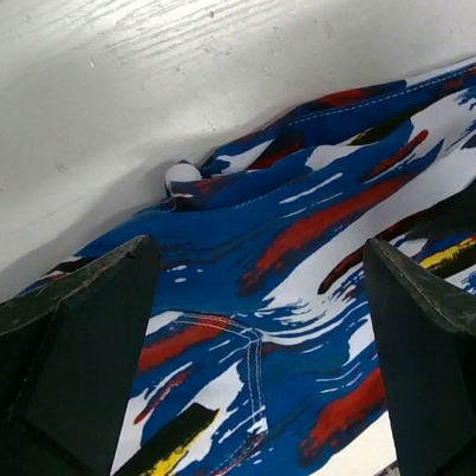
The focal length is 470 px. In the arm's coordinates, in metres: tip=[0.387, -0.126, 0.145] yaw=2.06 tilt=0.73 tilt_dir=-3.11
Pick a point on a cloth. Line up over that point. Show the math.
Cloth: at (259, 370)
Spot straight below the gripper: (206, 196)
Offset right in the picture ≈ 0.040 m
Offset up in the picture ≈ -0.131 m
Picture right, in the arm's axes = (cos(yaw), sin(yaw)) = (cos(2.06), sin(2.06)) = (-0.470, 0.883)
Picture up, in the arm's axes = (-sin(yaw), cos(yaw)) = (-0.883, -0.470)
Move = offset right × picture right + offset up × picture up = 0.040 × (-0.470, 0.883) + (-0.131) × (-0.883, -0.470) = (0.097, 0.097) m
Goal = tip + move = (0.387, -0.126) + (0.097, 0.097) = (0.484, -0.029) m
Distance to move = √(0.097² + 0.097²) = 0.137 m
Lined up already (within 0.02 m)? 0.137 ≥ 0.02, so no
